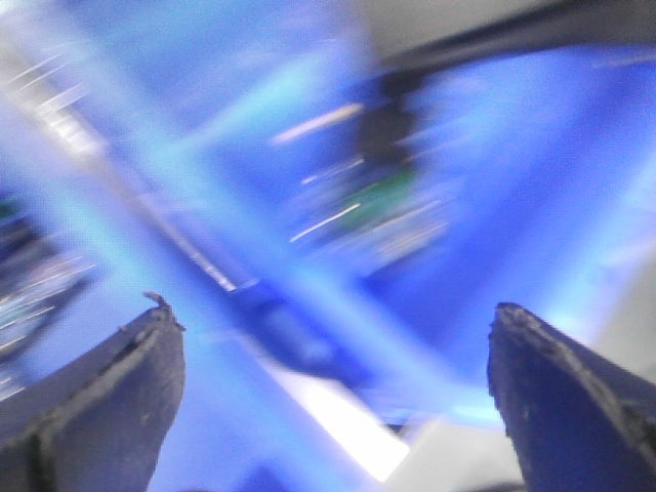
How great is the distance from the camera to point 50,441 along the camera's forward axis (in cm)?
6.2

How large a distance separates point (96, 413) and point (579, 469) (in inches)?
2.95

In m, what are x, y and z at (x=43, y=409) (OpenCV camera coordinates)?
(-0.036, 0.023, 0.064)

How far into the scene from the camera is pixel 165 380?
0.095 meters

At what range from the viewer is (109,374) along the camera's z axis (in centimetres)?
7.5

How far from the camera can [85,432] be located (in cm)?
6.9

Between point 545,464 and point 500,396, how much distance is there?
0.018 metres

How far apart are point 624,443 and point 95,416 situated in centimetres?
7.4

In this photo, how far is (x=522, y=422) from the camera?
0.100 metres

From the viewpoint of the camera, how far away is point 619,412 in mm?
72

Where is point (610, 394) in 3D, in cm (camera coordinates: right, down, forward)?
(4.1, 2.5, 7.4)

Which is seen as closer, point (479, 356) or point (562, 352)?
point (562, 352)

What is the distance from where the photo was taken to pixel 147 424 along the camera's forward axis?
8.8 centimetres

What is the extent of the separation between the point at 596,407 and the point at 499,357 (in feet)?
0.104

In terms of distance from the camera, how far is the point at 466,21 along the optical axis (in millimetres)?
122

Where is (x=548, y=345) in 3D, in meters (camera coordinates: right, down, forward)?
(0.039, 0.022, 0.090)

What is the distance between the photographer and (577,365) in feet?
0.270

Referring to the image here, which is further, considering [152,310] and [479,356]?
[479,356]
